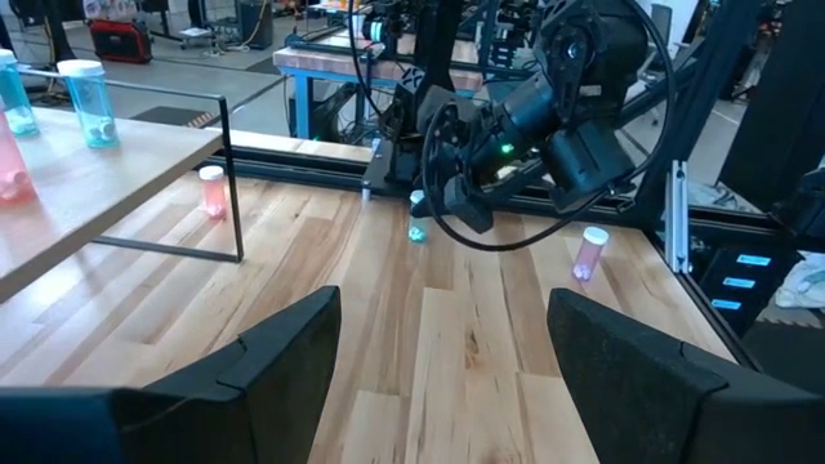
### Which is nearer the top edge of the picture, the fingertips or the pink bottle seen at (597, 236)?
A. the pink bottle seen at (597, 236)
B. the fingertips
A

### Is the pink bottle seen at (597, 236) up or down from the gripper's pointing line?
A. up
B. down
B

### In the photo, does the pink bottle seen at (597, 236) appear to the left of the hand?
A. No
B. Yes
A

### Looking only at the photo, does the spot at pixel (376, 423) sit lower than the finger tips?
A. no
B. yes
B

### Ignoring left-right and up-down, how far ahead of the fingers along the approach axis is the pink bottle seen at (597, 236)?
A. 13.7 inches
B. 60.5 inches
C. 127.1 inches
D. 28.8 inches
A

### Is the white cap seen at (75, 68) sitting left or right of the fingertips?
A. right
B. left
B

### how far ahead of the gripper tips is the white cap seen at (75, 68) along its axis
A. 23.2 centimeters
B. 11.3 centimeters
A

